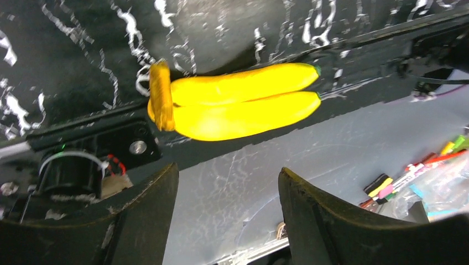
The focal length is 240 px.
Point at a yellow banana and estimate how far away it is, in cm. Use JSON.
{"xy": [236, 88], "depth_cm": 26.1}
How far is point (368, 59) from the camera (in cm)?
35.3
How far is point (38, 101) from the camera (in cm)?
23.5
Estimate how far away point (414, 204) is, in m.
0.783
